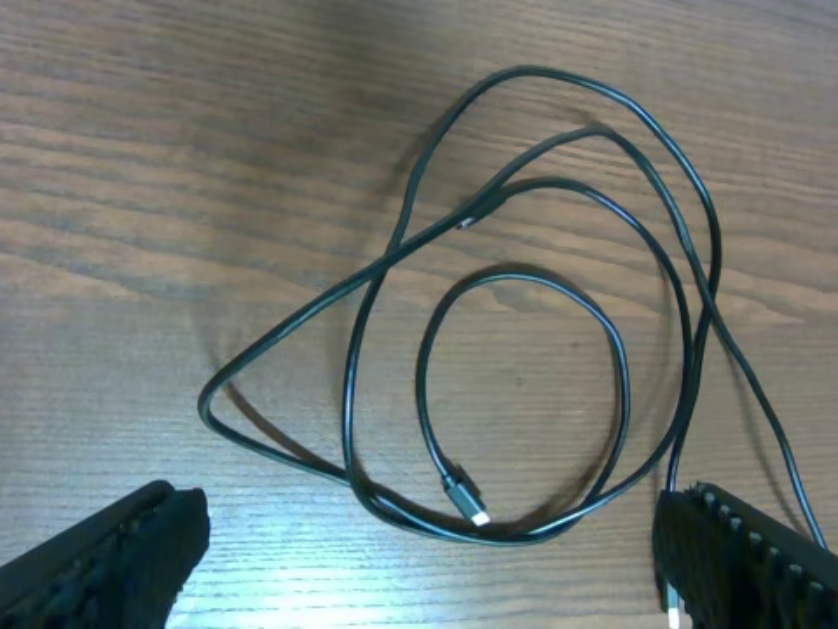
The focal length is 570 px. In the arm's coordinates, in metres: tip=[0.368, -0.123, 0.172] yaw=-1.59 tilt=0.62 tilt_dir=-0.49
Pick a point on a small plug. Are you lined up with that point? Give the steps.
Small plug: at (460, 488)
Spot straight below the gripper: (315, 418)
Error right in the picture: about 0.070 m
Error up in the picture: about -0.035 m
Picture right, in the arm's axes = (cos(yaw), sin(yaw)) = (cos(-1.59), sin(-1.59)) = (-0.019, -1.000)
Picture up, in the arm's axes = (-sin(yaw), cos(yaw)) = (1.000, -0.019)
Move = error right * picture right + error up * picture up = 0.070 * (-0.019, -1.000) + (-0.035) * (1.000, -0.019) = (-0.036, -0.069) m
Target = tip + move = (0.368, -0.123) + (-0.036, -0.069) = (0.332, -0.192) m
Distance to move = sqrt((-0.036)^2 + (-0.069)^2) = 0.078 m
Lined up (within 0.02 m)? 0.078 >= 0.02, so no
